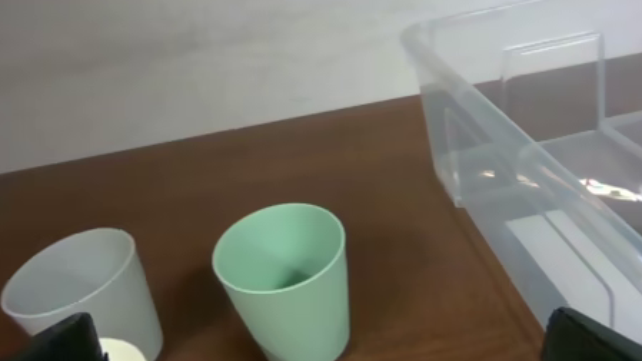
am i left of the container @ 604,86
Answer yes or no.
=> yes
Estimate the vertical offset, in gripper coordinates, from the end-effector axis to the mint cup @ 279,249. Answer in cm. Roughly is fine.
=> down 11
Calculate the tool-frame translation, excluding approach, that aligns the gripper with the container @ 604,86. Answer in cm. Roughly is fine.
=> right 26 and down 5
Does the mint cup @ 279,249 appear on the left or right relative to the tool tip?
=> left
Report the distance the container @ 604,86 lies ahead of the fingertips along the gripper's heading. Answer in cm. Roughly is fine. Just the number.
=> 36
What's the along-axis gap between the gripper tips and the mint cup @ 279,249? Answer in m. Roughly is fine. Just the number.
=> 0.18
